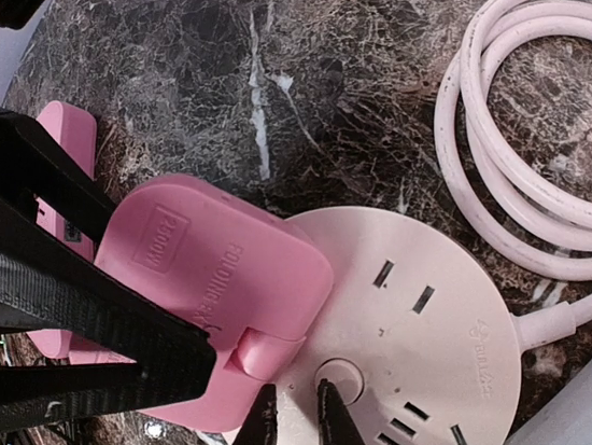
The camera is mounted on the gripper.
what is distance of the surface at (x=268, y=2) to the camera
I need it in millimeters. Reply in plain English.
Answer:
The distance from the camera to the surface at (x=268, y=2) is 154mm.
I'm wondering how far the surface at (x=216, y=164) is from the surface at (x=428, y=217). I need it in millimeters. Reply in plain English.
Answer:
In the real scene, the surface at (x=428, y=217) and the surface at (x=216, y=164) are separated by 92mm, point to point.
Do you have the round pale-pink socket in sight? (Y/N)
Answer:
Y.
